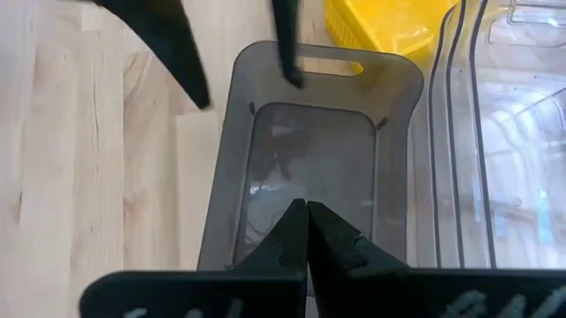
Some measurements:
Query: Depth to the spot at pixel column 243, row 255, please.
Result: Roughly 0.247 m from the viewpoint.
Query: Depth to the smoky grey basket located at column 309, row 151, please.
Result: Roughly 0.273 m from the viewpoint.
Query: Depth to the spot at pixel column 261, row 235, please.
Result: Roughly 0.252 m from the viewpoint.
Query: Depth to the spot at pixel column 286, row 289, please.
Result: Roughly 0.035 m from the viewpoint.
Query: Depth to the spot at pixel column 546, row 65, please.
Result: Roughly 0.304 m from the viewpoint.
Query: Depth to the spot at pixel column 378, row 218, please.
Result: Roughly 0.258 m from the viewpoint.
